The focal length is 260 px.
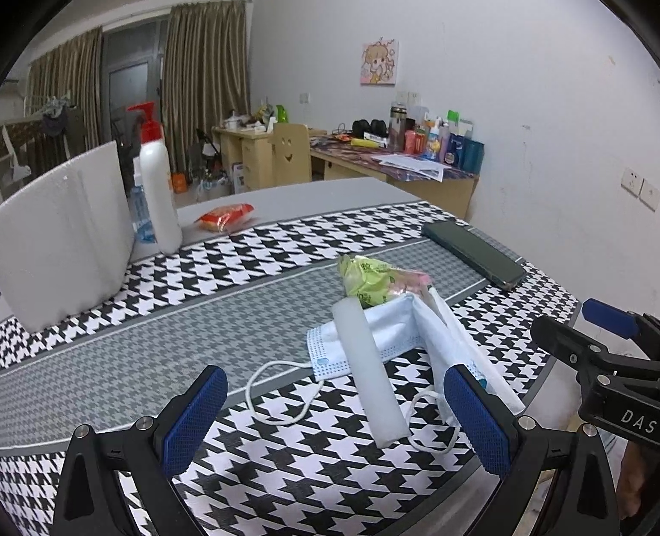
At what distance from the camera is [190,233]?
34.5 centimetres

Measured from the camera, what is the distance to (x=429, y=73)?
96.1 cm

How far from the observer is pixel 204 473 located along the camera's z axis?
0.107 meters

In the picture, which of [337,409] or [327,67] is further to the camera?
[327,67]

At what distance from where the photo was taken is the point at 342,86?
1.507 m

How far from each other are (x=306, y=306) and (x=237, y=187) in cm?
246.1

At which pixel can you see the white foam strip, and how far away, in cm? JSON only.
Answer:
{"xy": [369, 373], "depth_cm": 16.3}

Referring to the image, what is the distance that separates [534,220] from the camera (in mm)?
803

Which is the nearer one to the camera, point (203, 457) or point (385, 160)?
point (203, 457)

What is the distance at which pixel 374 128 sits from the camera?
3.911ft

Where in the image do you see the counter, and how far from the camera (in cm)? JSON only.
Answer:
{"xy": [119, 360], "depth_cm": 16.2}

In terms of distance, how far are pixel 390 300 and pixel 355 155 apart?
0.812 m

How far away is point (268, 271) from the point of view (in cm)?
27.6

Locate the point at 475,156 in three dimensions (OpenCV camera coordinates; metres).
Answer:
(0.601, -0.481, 0.913)

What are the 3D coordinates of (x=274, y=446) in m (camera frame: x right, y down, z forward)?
(-0.034, 0.106, 0.130)

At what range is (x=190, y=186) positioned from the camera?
2.942 metres

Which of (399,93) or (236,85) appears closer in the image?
(399,93)

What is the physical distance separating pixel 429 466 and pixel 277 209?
40.0 centimetres

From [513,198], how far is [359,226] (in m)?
0.879
